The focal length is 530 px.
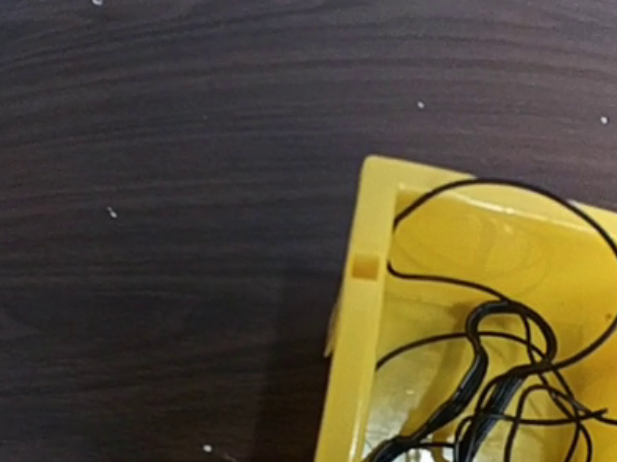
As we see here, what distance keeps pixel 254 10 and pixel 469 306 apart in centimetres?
20.6

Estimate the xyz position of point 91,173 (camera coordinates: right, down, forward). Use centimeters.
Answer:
(-10.2, -2.9, 23.5)

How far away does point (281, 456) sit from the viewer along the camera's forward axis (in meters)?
0.182

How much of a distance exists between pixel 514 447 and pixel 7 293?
223 mm

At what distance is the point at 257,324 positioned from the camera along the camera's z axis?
0.672 ft

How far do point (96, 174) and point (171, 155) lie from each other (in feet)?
0.122

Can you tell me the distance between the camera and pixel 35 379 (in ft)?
0.622

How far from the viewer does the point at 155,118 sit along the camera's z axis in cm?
25.0

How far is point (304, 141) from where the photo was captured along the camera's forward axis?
9.69 inches

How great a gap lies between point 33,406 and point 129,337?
0.050 metres

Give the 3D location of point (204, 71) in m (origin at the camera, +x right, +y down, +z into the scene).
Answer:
(-0.054, -0.084, 0.266)

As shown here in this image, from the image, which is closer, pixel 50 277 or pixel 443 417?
pixel 443 417

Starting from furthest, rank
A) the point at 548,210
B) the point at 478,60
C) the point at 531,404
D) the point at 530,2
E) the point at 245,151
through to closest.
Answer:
the point at 530,2, the point at 478,60, the point at 245,151, the point at 531,404, the point at 548,210

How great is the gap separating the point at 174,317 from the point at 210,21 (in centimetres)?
17.4

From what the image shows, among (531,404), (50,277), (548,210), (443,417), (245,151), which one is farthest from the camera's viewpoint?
(245,151)

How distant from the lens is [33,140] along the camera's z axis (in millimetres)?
244

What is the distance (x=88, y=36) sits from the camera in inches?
10.98

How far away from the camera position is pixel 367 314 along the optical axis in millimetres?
127

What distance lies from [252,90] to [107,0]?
12.7 centimetres

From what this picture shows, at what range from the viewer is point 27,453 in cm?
17.6

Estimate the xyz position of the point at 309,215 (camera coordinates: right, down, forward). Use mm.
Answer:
(0, -7, 228)

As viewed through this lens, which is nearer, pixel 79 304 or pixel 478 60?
pixel 79 304

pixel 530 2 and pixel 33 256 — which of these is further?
pixel 530 2
